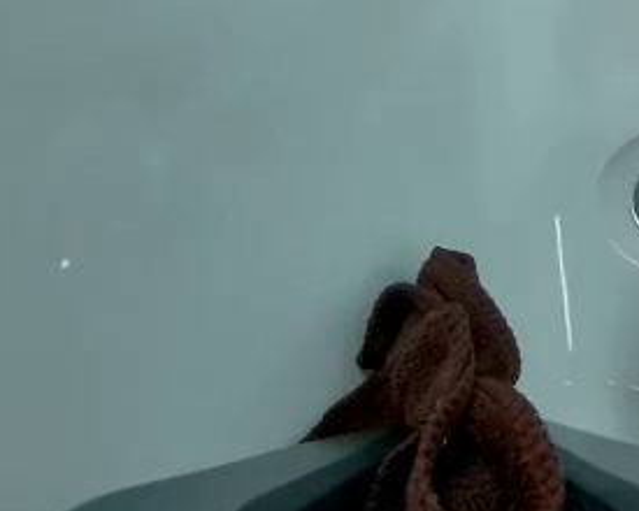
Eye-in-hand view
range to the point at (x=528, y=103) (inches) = 9
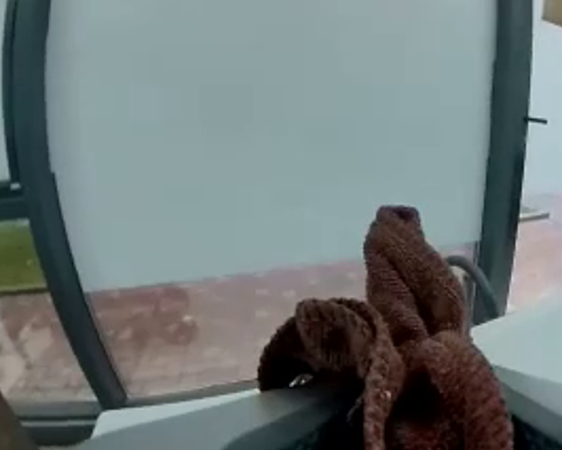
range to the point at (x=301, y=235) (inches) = 43
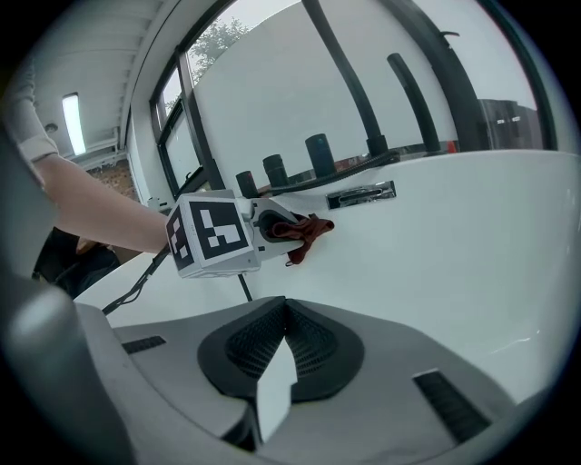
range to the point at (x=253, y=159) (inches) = 32
